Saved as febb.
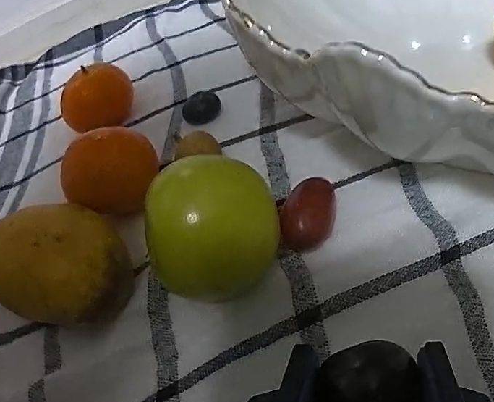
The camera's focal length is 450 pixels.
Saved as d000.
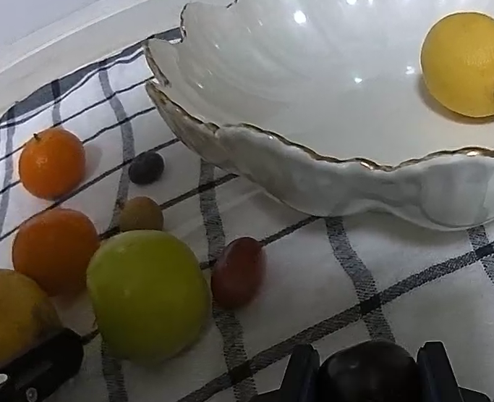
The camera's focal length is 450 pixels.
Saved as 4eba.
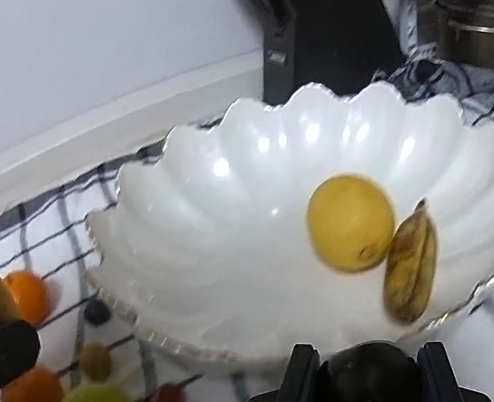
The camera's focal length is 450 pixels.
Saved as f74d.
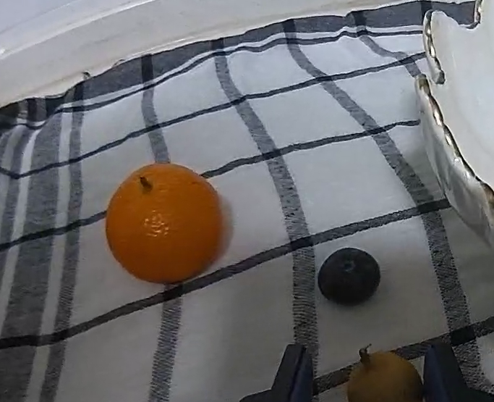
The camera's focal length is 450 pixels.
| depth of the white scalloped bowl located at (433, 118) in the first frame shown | 5 inches |
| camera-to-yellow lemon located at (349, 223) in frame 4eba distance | 10 inches |
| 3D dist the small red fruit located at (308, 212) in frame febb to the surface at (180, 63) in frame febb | 8 inches |
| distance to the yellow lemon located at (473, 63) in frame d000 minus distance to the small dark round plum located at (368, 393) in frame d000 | 3 inches |
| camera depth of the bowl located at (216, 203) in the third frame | 14 inches |
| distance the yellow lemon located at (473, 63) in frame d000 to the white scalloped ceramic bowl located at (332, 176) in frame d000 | 4 inches |
